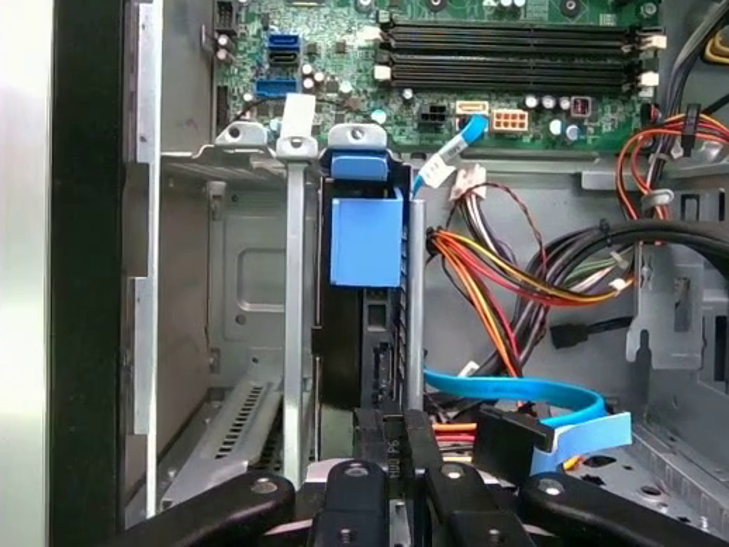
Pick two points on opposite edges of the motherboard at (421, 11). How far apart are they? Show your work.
Real size ~ 24.6 cm
Endpoints: (217, 11), (657, 11)
Size in pixels = 657 - 217 = 440 px
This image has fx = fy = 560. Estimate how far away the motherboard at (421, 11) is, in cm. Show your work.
Depth = focal length * real size / size in pixels = 560 * 24.6 / 440 = 31.3 cm
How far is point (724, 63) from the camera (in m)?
0.277
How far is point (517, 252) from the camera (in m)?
0.322
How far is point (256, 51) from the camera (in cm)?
30.8
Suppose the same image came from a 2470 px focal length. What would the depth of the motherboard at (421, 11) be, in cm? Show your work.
Depth = focal length * real size / size in pixels = 2470 * 24.6 / 440 = 138.1 cm
